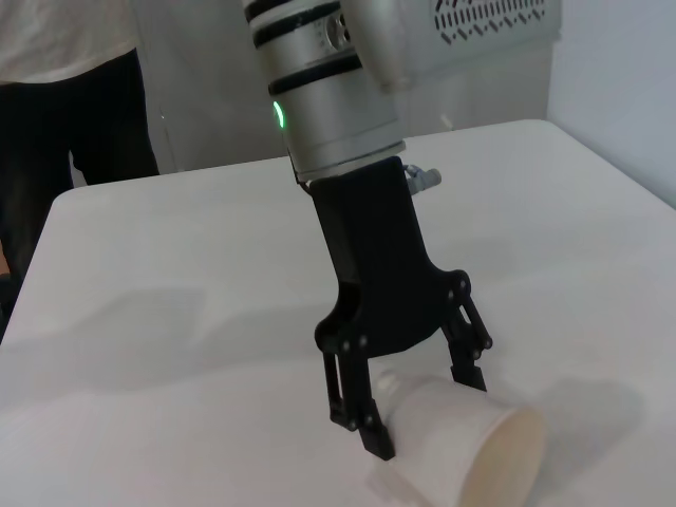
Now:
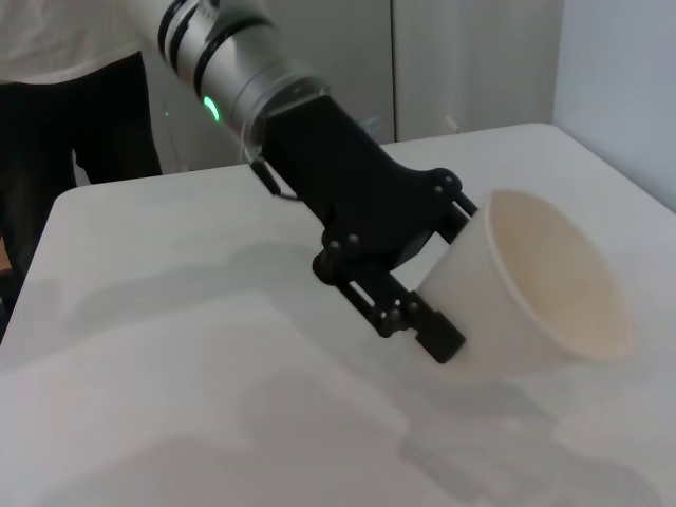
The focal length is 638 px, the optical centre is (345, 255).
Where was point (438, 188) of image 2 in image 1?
moved
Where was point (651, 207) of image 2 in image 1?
[647, 202]
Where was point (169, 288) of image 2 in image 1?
[169, 289]
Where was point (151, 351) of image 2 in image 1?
[152, 351]
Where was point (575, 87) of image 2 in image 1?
[570, 83]
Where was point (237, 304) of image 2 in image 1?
[237, 303]
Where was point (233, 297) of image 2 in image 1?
[233, 296]
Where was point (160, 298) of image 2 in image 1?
[160, 298]
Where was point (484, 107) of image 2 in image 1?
[480, 104]
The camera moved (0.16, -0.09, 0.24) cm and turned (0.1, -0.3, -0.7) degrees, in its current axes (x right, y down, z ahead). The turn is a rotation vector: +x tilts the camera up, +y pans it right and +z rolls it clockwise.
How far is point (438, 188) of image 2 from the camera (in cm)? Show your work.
Same point in image 1: it moved, so can't triangulate
Estimated depth ≈ 32.4 cm
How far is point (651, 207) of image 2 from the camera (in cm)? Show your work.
Same point in image 1: (647, 202)
Lens distortion: small
Corrected for the turn = (647, 202) rotated by (-0.1, 0.3, 0.7) degrees = (652, 207)
Shift in x = 652 - 651 = 1 px, too small to triangulate
Estimated depth ≈ 64.1 cm
